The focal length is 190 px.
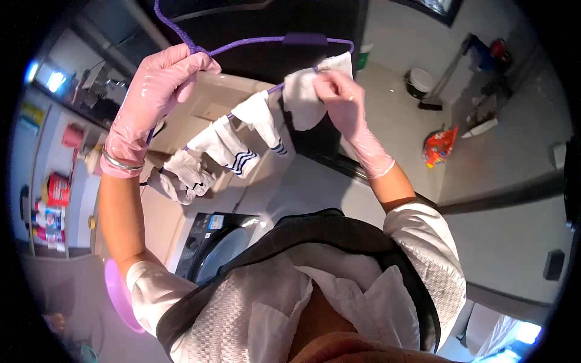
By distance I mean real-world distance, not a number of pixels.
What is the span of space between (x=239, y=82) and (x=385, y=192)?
841 mm

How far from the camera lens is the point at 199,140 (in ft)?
0.814

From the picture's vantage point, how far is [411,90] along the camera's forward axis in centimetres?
148.1

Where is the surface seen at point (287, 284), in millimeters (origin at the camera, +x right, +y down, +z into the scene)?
(-11, 127, 207)

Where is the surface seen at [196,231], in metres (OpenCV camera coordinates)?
(-0.393, 0.189, 0.636)

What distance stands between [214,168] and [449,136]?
60.80 inches

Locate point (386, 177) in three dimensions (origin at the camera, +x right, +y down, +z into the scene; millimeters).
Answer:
(162, -9, 306)

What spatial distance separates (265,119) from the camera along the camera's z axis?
0.276 m

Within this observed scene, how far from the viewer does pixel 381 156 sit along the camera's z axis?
0.290 meters

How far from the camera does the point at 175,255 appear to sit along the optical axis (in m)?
0.511

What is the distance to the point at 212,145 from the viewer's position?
0.906 feet

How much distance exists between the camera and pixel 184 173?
28.3cm

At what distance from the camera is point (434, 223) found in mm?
224

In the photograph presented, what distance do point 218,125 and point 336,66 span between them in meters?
0.209

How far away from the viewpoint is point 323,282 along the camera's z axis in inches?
7.13
